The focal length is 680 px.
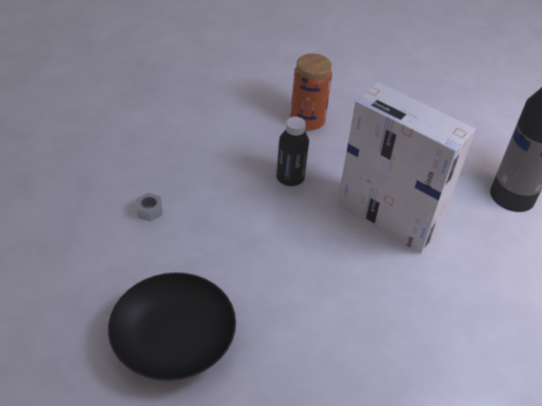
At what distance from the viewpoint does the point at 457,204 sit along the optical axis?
1.13 metres

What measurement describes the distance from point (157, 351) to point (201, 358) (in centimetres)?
6.1

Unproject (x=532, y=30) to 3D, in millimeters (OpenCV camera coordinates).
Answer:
(582, -385, 1511)

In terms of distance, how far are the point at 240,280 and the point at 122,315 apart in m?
0.18

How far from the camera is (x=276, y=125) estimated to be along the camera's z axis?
48.88 inches

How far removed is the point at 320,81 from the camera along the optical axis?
1.16m

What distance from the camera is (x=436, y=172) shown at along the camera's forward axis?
93.4 centimetres

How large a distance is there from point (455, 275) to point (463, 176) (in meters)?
0.22

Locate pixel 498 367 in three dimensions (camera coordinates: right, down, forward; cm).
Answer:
(30.8, 22.3, 92.0)

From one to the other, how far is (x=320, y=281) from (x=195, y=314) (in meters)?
0.19

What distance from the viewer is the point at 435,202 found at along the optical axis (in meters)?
0.97

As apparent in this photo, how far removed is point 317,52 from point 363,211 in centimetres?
46.7

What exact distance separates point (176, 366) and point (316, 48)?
2.579ft

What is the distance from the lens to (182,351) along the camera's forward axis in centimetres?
90.7

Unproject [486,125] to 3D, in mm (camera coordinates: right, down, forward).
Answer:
(404, -145, 1273)

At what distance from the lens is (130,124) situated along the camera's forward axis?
1.22 meters

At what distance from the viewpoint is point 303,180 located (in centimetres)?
114.3

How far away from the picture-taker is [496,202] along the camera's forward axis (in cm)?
113.2
